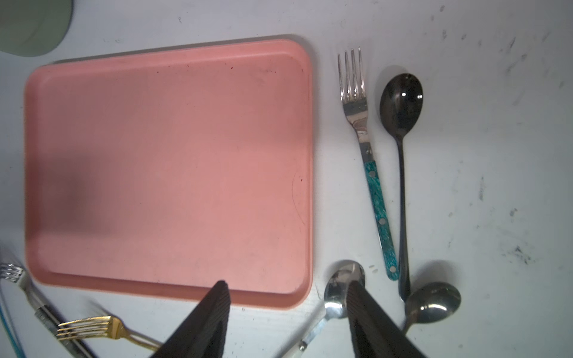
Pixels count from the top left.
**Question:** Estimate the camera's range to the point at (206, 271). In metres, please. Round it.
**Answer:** 0.24 m

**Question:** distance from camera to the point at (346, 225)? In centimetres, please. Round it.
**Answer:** 22 cm

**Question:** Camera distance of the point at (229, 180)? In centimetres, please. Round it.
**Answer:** 23 cm

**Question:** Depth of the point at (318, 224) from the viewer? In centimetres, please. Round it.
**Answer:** 22 cm

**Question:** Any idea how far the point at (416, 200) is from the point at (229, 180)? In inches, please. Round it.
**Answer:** 8 in

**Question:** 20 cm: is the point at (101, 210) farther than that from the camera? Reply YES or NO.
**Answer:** YES

